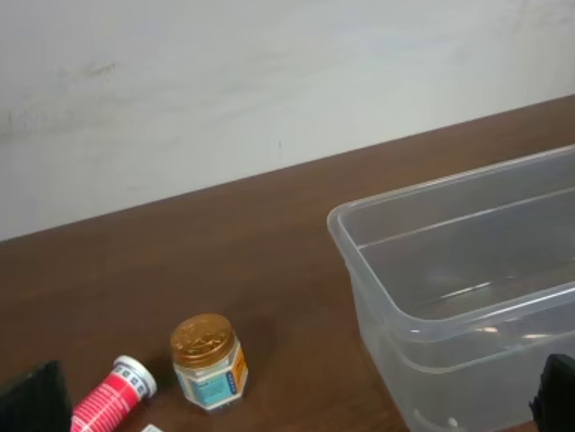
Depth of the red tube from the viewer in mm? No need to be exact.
308 mm
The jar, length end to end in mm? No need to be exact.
60 mm
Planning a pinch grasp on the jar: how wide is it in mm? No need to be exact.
41 mm
